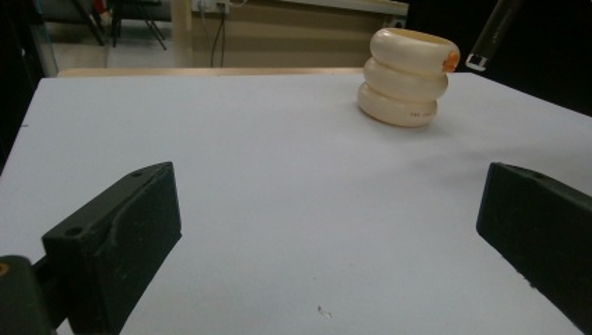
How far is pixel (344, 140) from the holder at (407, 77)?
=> 10.6 centimeters
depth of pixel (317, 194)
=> 23.7 centimeters
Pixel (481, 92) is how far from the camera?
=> 55.8 centimeters
